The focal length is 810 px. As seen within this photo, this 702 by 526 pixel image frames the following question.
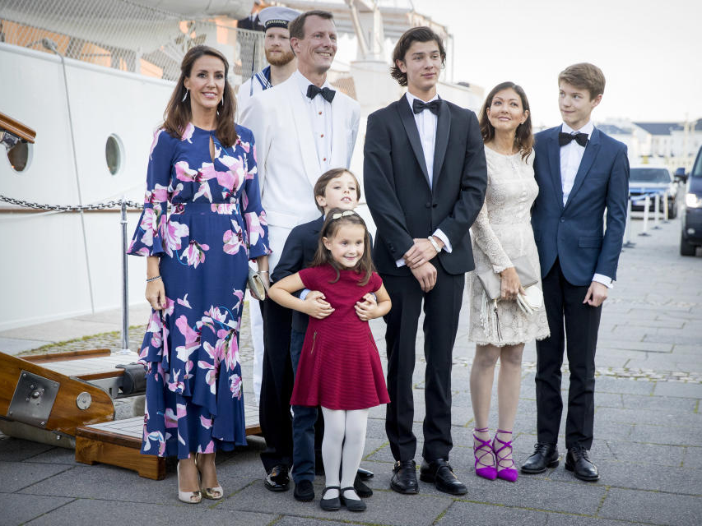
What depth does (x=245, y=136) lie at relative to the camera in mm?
4160

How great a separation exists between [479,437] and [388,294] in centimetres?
98

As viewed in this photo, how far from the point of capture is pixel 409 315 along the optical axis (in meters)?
4.21

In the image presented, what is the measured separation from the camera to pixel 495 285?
4399 millimetres

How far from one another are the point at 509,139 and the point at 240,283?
1.69m

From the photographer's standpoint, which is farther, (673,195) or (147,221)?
(673,195)

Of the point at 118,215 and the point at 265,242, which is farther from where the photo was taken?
the point at 118,215

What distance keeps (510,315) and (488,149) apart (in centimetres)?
93

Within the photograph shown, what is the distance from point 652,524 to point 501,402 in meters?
1.09

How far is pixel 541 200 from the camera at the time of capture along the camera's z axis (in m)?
4.61

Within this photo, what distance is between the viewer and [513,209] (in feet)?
14.6

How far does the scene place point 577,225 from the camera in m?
4.52

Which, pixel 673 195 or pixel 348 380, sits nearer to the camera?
pixel 348 380

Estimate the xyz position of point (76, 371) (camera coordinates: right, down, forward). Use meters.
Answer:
(-1.75, 0.70, 5.21)

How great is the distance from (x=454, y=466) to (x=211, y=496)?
55.6 inches

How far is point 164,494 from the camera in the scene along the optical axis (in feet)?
13.5

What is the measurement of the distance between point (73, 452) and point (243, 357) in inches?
115

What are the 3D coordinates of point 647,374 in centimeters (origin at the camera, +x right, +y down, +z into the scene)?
(262, 98, 708)

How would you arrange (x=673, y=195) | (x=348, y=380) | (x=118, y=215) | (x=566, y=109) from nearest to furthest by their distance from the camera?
1. (x=348, y=380)
2. (x=566, y=109)
3. (x=118, y=215)
4. (x=673, y=195)

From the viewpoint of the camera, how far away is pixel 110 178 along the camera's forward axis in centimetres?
1099

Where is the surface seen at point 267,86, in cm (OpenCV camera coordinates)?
(-55, -117, 538)

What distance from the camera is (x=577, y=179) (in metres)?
4.50

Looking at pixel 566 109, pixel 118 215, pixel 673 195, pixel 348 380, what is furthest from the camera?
pixel 673 195
